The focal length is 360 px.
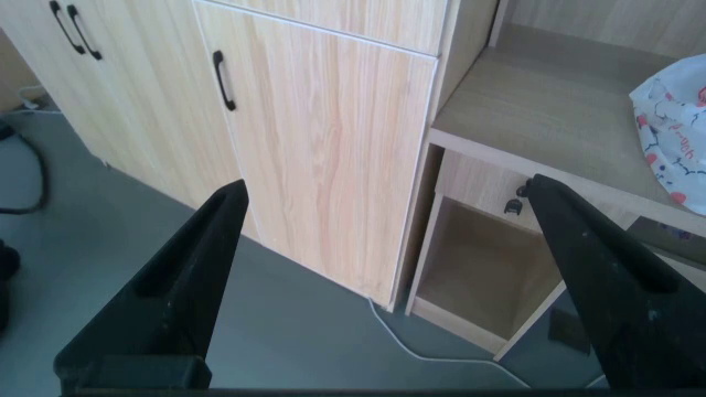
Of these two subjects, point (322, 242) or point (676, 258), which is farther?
point (322, 242)

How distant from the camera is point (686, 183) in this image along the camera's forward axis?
0.46 meters

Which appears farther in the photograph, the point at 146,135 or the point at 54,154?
the point at 54,154

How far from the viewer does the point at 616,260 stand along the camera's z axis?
0.09m

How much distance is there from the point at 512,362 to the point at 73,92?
1491 millimetres

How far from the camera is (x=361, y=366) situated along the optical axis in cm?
100.2

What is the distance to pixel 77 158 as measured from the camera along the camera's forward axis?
1455mm

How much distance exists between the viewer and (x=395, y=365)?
1005 millimetres

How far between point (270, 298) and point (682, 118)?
101.3 centimetres

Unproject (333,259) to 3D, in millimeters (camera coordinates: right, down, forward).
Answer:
(-56, 134, 980)

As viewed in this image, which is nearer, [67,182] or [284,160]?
[284,160]

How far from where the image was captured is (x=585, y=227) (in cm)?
10.0

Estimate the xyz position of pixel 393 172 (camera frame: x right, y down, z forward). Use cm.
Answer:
(7.0, -6.7, 66.1)

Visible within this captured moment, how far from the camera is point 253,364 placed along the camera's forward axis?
100.2cm

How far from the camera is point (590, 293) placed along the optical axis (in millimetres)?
95

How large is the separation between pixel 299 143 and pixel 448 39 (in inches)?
13.98

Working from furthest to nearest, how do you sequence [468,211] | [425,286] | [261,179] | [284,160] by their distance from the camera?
[468,211] > [425,286] > [261,179] > [284,160]

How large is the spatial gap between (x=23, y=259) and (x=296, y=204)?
1.00m

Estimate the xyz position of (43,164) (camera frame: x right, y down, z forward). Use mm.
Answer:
(-1237, -183, 1435)

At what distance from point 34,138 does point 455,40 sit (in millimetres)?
1802

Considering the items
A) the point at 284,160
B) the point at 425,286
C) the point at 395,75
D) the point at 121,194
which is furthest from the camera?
the point at 121,194

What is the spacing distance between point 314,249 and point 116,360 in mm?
933

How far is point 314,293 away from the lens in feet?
3.68
